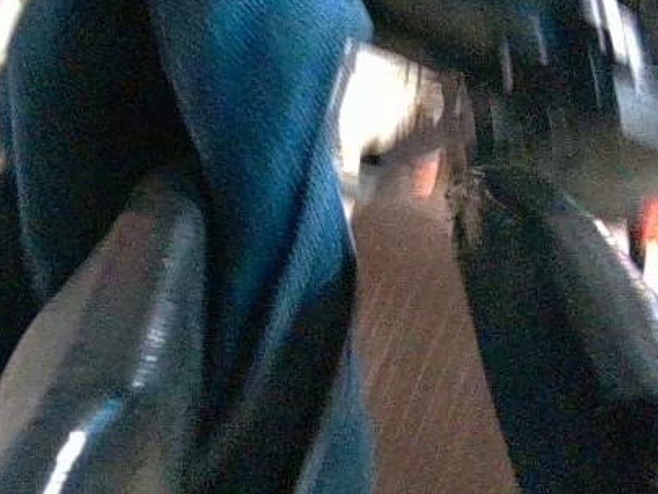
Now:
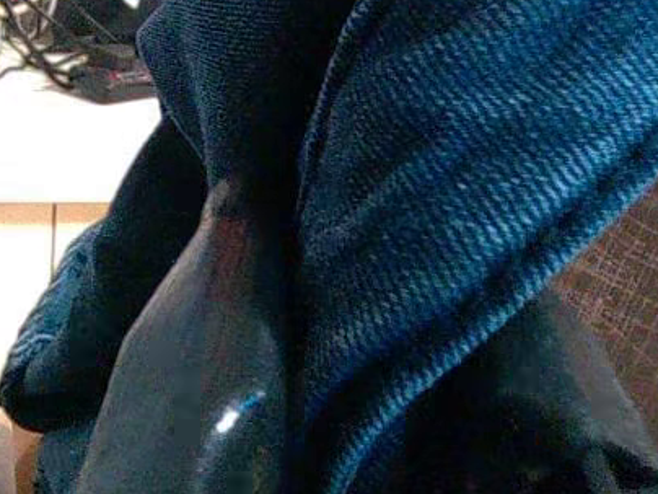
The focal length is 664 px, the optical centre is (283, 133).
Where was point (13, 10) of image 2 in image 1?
out of view
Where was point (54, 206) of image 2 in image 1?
out of view
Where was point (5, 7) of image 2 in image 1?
out of view
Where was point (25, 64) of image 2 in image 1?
out of view
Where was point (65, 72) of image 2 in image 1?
out of view
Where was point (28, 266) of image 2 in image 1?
out of view
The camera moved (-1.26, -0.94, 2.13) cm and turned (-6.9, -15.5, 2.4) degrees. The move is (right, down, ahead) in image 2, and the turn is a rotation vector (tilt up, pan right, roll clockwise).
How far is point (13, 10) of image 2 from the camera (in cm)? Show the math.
Same point in image 1: out of view, so can't triangulate
Estimated depth ≈ 66.1 cm
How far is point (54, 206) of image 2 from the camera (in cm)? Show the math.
Same point in image 1: out of view, so can't triangulate
Estimated depth ≈ 51.8 cm
